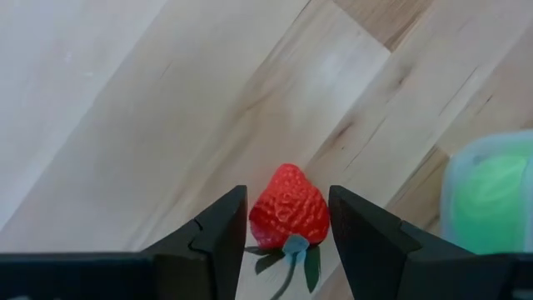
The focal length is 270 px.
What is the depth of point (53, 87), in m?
0.118
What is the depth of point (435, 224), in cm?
13.5
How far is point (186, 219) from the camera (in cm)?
12.6
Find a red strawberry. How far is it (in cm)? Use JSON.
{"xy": [289, 209], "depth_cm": 10.7}
